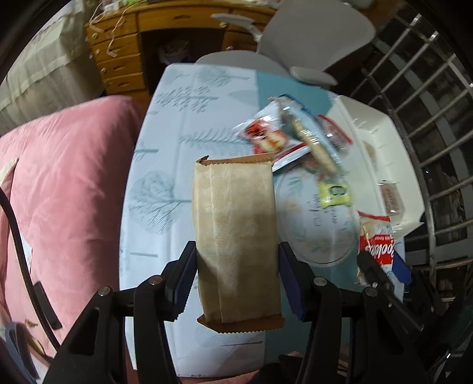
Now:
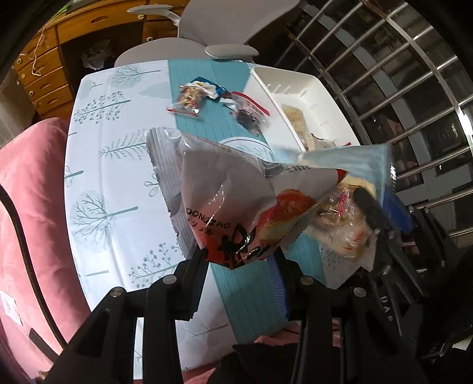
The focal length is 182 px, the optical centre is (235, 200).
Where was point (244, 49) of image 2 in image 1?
[325, 77]
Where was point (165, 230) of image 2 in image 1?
hidden
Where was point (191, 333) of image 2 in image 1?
[222, 342]
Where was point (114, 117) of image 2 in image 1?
[200, 109]
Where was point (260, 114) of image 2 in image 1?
[342, 142]
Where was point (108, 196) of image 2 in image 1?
[180, 181]
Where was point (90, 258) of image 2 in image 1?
[140, 237]
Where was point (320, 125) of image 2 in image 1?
[386, 165]
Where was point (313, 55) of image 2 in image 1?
[384, 94]
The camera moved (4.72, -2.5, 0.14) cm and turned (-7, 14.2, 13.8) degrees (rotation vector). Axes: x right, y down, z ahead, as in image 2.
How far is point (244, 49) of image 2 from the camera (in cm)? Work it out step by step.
In image 1: (325, 77)
Lens distortion: too large to triangulate
Estimated depth ≈ 45.1 cm
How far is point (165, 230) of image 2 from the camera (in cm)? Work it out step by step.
In image 1: hidden, so can't triangulate
Estimated depth ≈ 27.3 cm
